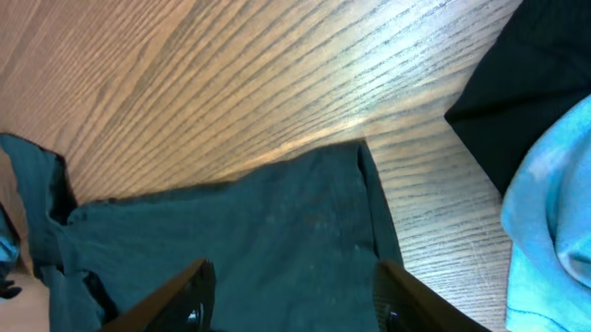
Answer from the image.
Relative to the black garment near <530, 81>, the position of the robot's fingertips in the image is lower.
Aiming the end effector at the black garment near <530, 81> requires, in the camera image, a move up.
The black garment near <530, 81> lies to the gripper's right.
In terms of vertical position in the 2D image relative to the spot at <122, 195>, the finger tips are further down.
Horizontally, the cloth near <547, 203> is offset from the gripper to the right.
